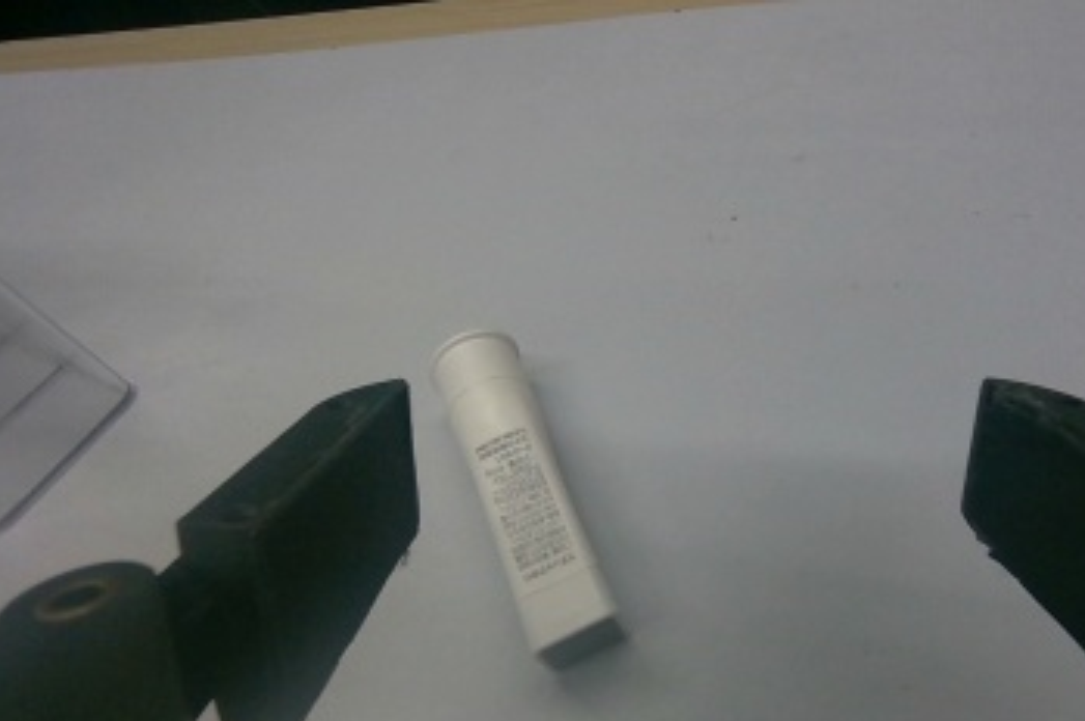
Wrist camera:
the tube at column 523, row 505 - width - 0.019 m
the tube at column 523, row 505 long side - 0.090 m
more distant: the organizer at column 17, row 405 or the tube at column 523, row 505 - the organizer
d(the organizer at column 17, row 405, the tube at column 523, row 505) - 0.217 m
